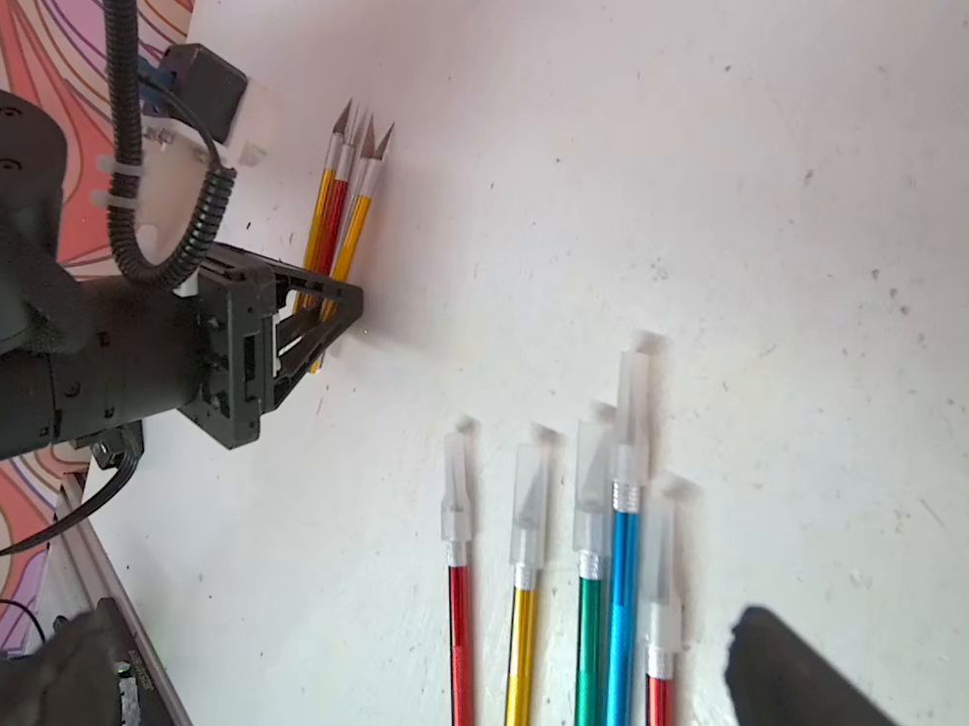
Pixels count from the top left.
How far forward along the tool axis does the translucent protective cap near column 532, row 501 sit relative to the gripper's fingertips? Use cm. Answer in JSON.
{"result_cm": 11.9}

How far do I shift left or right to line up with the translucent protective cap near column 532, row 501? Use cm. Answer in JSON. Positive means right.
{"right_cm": 3.8}

